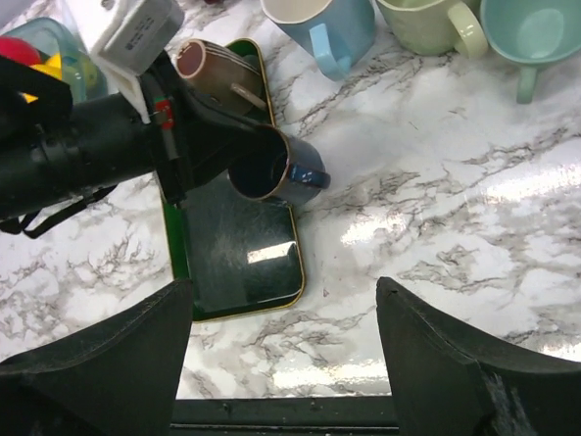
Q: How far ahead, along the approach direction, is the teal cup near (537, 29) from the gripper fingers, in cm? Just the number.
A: 26.8
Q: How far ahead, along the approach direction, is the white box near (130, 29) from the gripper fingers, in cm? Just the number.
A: 11.3
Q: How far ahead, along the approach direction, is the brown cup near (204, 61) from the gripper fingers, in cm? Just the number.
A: 30.1
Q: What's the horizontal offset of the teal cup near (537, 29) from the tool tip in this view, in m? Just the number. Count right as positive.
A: 0.215
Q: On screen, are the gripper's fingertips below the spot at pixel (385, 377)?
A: no
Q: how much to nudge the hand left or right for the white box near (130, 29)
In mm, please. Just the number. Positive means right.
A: -74
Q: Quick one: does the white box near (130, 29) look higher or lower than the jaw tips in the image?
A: higher
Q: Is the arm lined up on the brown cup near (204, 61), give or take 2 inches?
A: no
